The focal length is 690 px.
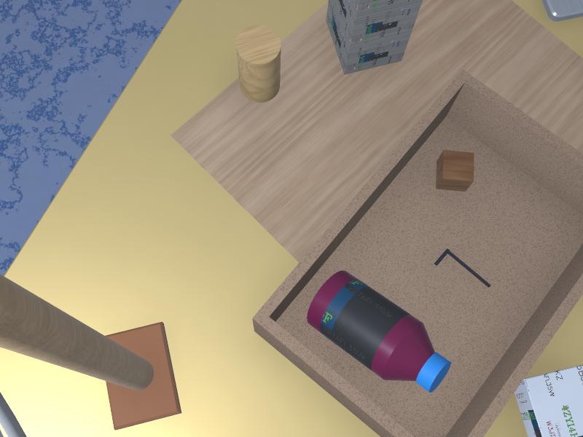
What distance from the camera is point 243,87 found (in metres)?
0.690

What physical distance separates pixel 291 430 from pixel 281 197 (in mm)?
218

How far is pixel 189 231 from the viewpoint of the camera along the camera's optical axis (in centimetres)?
66.3

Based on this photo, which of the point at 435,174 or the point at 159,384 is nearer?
the point at 159,384

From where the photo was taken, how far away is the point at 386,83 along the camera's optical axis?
716 mm

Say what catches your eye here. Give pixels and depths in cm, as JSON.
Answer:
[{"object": "cube", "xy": [455, 170], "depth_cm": 65.5}, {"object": "bottle", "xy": [376, 332], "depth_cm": 55.8}, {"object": "cylinder", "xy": [259, 63], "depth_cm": 63.2}, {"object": "hex key", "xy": [463, 264], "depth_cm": 65.5}]

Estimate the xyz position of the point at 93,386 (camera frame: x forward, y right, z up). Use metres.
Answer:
(0.618, -0.177, -0.150)

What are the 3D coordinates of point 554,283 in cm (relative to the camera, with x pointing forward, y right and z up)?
(65.5, 24.9, -6.2)

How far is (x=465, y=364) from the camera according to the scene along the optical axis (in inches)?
24.80

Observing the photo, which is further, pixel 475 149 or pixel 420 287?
pixel 475 149

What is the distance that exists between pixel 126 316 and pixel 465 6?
0.480 meters

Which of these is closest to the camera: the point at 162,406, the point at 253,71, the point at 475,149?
the point at 162,406

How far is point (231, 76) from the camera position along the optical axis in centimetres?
71.4

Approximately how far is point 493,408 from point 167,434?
0.279 metres

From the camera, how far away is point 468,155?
66.0 cm

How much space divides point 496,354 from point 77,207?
0.419 metres

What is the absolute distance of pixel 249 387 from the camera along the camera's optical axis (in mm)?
622

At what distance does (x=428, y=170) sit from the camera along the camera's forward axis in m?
0.686
